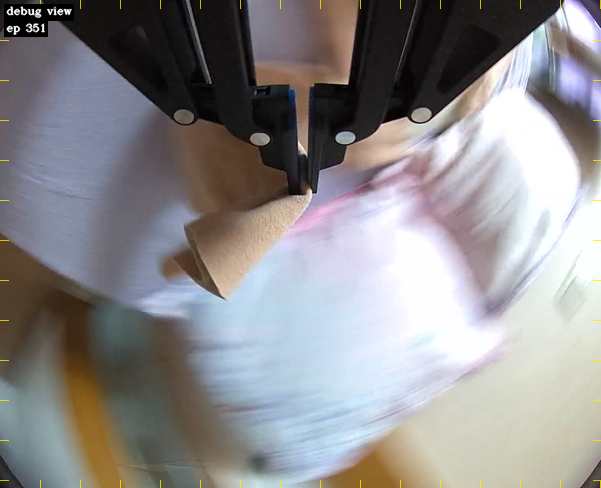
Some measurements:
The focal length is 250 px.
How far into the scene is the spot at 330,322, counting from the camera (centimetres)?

The camera is 30.4 cm from the spot at 330,322.

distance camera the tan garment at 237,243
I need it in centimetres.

I'd say 11.5 cm.

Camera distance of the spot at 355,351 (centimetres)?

About 29.1 cm.

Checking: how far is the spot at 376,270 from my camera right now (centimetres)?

Roughly 32.9 cm from the viewpoint.

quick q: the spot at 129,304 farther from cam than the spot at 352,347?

yes

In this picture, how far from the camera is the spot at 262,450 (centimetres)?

The spot at 262,450 sits about 26.5 cm away.

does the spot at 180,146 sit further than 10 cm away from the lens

yes

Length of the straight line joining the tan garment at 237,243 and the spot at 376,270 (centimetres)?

About 25.6 cm, straight-line.

